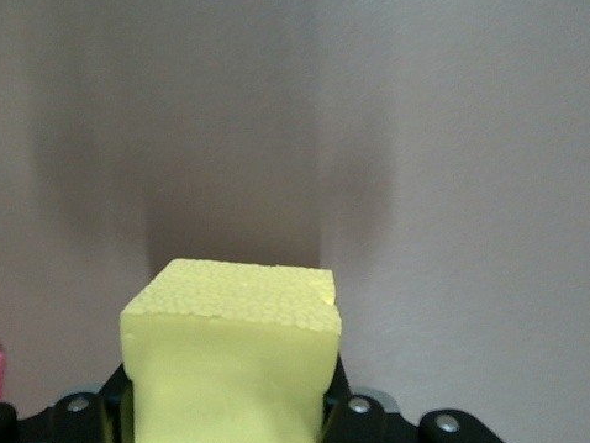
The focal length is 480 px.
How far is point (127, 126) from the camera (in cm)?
19.7
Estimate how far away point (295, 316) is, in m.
0.12
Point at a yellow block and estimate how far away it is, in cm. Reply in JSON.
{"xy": [231, 346], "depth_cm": 11.8}
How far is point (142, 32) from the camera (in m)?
0.19
